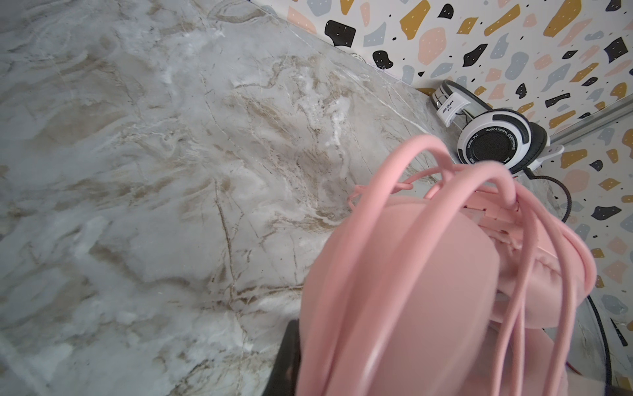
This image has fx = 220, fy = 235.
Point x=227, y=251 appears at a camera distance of 0.197 meters.
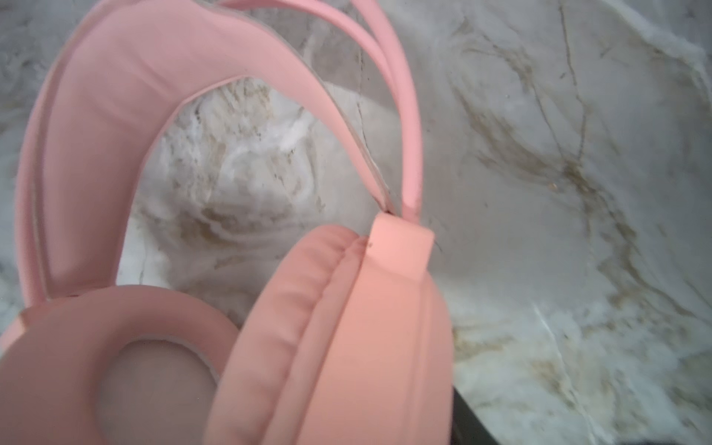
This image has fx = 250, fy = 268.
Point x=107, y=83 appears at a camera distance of 0.123 meters.
